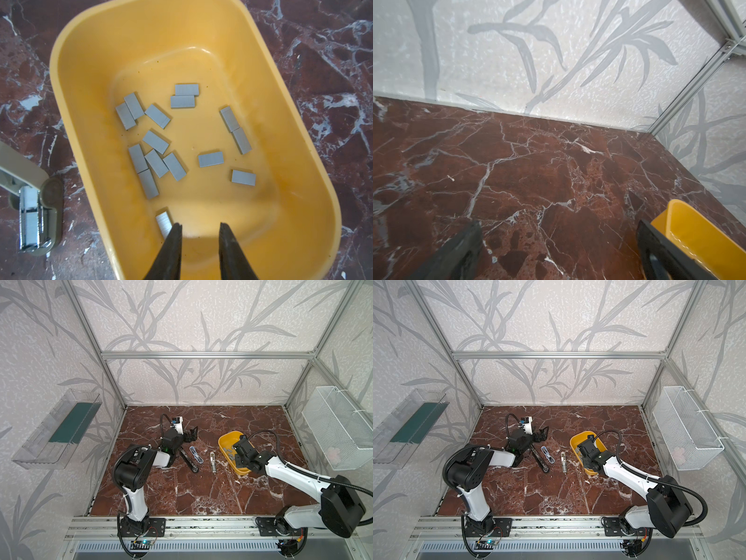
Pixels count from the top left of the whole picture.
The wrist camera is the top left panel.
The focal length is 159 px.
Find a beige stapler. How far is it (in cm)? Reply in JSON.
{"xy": [31, 212], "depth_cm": 14.5}
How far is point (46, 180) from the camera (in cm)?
14.7
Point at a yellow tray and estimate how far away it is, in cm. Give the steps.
Pixel: (59, 95)
Endpoints: (83, 183), (298, 113)
Span in pixels = sqrt((298 - 83)**2 + (183 - 113)**2) = 226 px
True span ~ 16.9 cm
Depth = focal length * true span / span in pixels = 159 * 16.9 / 226 = 11.9 cm
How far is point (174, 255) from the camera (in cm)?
6.9
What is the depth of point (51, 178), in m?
0.15
